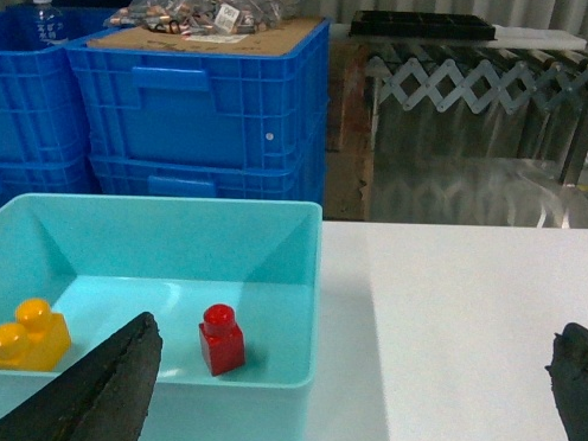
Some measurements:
[request] Determine whether the red block is narrower than 0.5 inches. True or false?
[reply] False.
[request] Please tell me the depth of the red block as seen from the camera. Reply in plain English.
[reply] The depth is 15.4 inches.
